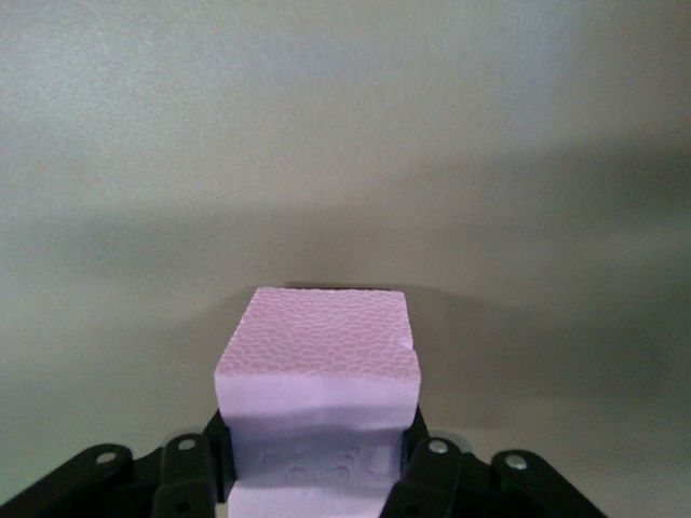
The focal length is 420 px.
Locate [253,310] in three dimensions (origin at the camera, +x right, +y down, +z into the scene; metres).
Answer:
(-0.034, 0.017, 0.150)

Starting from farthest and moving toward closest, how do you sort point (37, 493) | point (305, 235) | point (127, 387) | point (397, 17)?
point (127, 387), point (305, 235), point (397, 17), point (37, 493)

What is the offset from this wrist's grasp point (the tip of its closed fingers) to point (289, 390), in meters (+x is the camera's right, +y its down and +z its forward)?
(-0.006, -0.026, -0.045)

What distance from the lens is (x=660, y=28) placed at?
0.470 ft

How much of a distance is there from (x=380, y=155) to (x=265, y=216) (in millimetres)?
53

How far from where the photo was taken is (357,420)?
4.85 inches

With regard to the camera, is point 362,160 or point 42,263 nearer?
point 362,160

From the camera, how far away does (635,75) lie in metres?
0.148

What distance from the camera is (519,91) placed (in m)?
0.152

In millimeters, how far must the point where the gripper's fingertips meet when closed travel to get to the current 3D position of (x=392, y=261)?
70

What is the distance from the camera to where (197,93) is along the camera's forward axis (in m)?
0.159

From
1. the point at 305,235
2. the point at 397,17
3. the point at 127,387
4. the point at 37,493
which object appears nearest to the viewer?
the point at 37,493

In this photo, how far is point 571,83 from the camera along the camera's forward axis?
0.494ft

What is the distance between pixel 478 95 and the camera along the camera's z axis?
6.05 inches

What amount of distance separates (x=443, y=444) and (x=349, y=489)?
3.8 cm

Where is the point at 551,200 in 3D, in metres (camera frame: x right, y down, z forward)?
(0.080, -0.025, 0.165)

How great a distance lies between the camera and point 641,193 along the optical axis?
0.530 feet

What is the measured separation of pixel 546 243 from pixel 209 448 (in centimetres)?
14.4

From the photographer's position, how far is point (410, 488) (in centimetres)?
9.1

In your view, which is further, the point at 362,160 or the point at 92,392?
the point at 92,392

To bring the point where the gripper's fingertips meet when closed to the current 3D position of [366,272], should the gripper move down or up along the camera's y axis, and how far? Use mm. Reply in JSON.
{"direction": "up", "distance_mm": 58}

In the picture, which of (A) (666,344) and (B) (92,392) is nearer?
(A) (666,344)

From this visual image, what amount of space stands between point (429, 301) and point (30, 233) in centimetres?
17.7

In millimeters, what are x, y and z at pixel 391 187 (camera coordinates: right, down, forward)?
(17, -30, 167)

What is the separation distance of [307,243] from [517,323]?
9.8 cm

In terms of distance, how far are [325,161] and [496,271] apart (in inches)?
3.30

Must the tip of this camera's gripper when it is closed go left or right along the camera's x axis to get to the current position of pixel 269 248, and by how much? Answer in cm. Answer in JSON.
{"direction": "left", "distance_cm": 2.3}
